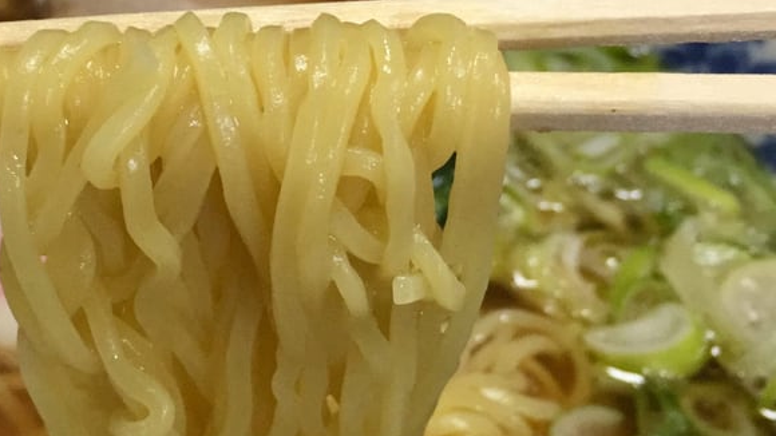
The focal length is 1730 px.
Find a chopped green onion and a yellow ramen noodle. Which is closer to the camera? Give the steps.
Chopped green onion: at (653, 343), depth ≈ 27.1 cm
Yellow ramen noodle: at (238, 320), depth ≈ 21.0 cm
Compare the depths: 21.0 < 27.1
Closer: yellow ramen noodle
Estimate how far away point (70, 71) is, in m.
0.195
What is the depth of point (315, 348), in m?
0.209
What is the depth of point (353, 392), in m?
0.211
